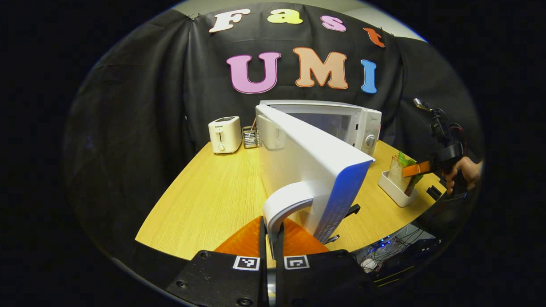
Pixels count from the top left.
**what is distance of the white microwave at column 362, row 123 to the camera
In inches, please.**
15.0 inches

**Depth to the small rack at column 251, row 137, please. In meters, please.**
0.676 meters

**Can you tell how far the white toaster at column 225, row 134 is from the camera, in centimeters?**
56.8 centimeters

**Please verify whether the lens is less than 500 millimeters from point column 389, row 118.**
no

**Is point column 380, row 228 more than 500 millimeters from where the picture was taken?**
no

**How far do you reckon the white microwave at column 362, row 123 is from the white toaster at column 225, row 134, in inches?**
20.5 inches

